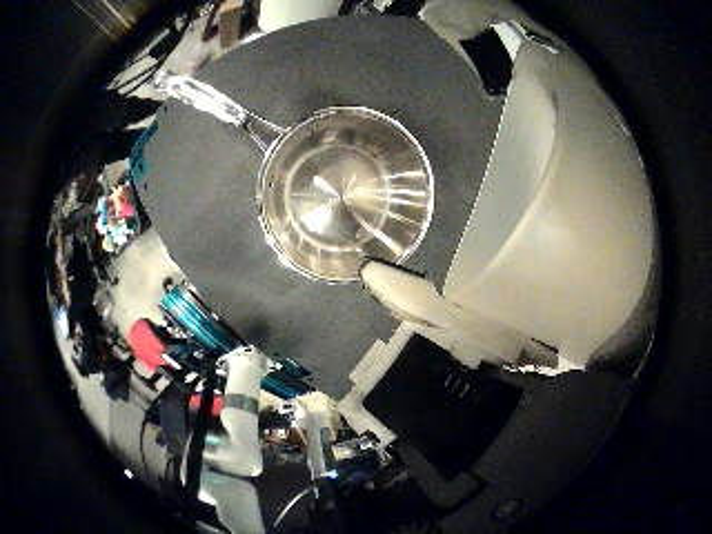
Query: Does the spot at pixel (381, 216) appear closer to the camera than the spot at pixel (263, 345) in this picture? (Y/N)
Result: Y
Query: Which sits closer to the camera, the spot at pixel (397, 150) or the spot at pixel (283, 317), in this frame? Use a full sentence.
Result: For the spot at pixel (397, 150) versus the spot at pixel (283, 317), closer to the camera is the spot at pixel (397, 150).
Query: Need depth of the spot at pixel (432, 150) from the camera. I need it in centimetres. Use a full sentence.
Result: Relative to the camera, the spot at pixel (432, 150) sits at a depth of 22 cm.
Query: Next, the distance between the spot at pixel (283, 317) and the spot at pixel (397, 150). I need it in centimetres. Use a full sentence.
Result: The real-world distance between the spot at pixel (283, 317) and the spot at pixel (397, 150) is approximately 30 cm.
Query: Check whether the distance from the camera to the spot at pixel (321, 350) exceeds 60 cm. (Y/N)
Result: N
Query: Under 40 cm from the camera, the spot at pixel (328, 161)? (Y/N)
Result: Y
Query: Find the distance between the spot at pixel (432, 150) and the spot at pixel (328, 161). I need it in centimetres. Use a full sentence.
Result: Going straight from the spot at pixel (432, 150) to the spot at pixel (328, 161) covers 17 cm.
